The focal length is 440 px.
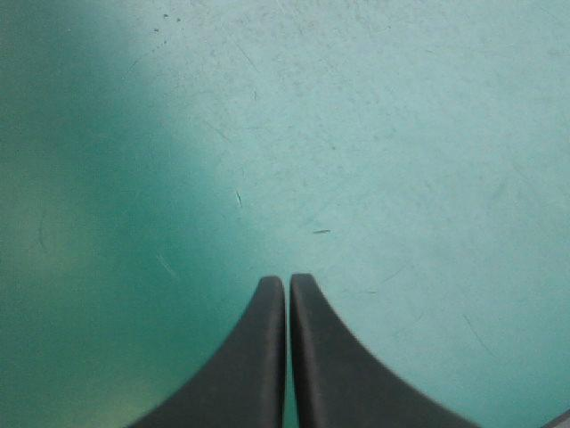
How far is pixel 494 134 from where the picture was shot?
0.257m

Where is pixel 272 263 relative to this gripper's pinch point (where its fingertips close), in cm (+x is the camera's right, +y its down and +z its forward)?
(-0.7, 0.8, 12.2)

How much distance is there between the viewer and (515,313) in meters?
0.222

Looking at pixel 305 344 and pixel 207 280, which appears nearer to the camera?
pixel 305 344

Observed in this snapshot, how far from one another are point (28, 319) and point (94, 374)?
50 millimetres

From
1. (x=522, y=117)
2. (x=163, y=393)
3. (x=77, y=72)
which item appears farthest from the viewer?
(x=77, y=72)

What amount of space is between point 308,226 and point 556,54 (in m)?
0.186

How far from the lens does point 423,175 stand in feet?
0.828

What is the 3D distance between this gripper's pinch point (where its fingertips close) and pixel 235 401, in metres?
0.056

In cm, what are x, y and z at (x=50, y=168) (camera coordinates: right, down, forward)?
(-14.3, -1.4, 27.5)

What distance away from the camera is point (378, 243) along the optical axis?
24.1cm

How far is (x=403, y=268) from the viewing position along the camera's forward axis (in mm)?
234

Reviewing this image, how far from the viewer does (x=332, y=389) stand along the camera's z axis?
6.7cm

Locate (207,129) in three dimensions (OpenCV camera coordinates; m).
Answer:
(-0.046, -0.039, 0.276)

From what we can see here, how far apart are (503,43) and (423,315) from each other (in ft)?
0.584

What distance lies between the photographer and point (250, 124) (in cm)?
27.4

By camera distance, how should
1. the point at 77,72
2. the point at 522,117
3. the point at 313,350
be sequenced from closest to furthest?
1. the point at 313,350
2. the point at 522,117
3. the point at 77,72

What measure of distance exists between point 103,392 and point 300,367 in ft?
0.594

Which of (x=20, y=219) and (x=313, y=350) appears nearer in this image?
(x=313, y=350)

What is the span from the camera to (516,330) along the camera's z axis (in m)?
0.219

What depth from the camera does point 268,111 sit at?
27.6 cm

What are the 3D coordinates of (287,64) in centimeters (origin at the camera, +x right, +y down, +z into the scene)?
(0.4, -8.3, 28.8)

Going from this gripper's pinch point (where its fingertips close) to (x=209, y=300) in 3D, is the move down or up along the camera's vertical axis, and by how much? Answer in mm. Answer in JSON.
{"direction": "down", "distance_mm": 27}

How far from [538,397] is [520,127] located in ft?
0.470

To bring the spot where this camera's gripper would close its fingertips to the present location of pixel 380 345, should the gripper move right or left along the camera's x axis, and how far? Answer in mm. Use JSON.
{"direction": "right", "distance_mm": 48}

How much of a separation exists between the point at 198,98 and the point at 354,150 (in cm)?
10.6
